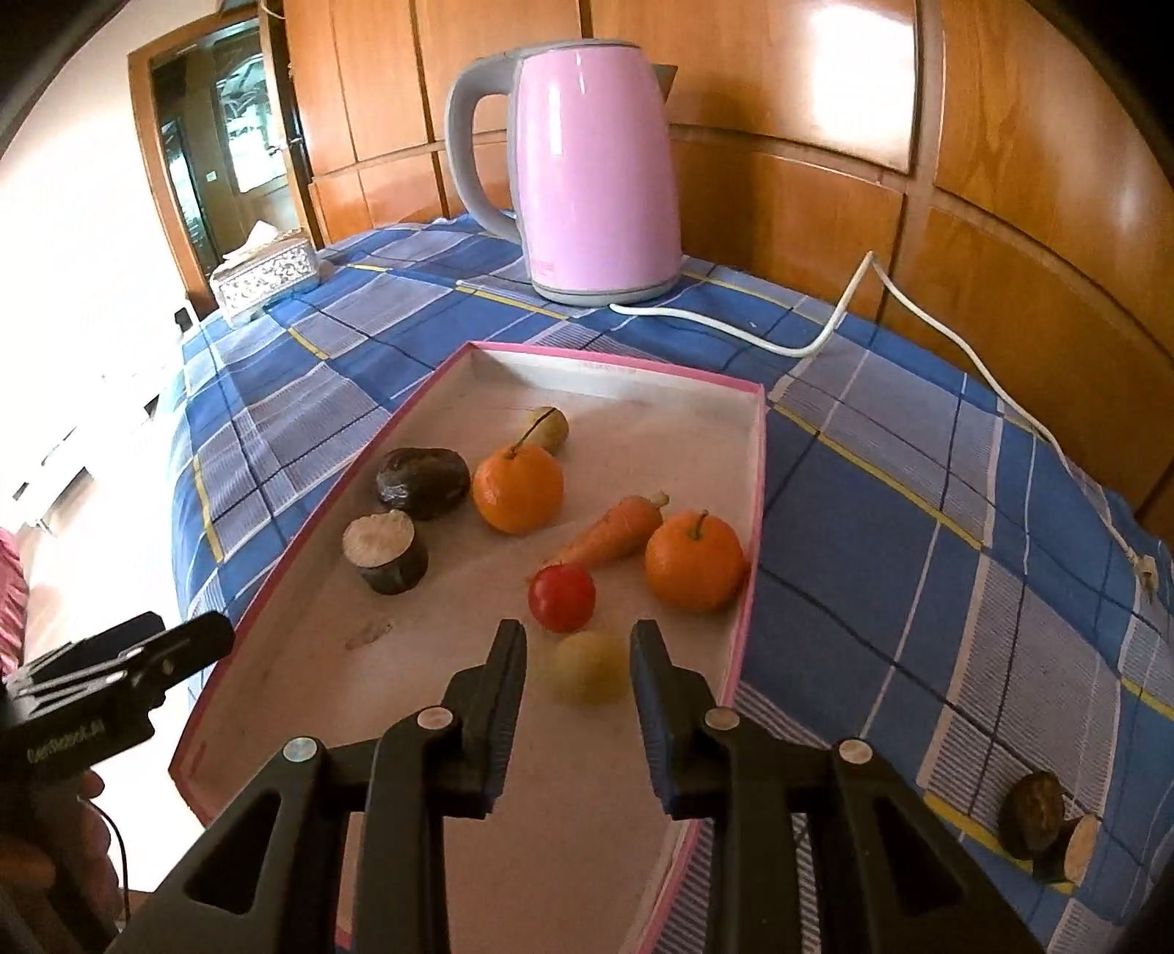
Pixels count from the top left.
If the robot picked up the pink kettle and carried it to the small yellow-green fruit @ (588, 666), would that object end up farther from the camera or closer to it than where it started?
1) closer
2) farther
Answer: 1
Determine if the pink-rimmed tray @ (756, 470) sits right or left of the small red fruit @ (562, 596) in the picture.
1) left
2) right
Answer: 2
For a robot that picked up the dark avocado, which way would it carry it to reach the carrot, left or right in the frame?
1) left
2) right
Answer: 2
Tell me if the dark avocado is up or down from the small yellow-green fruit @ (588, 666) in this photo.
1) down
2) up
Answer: 2
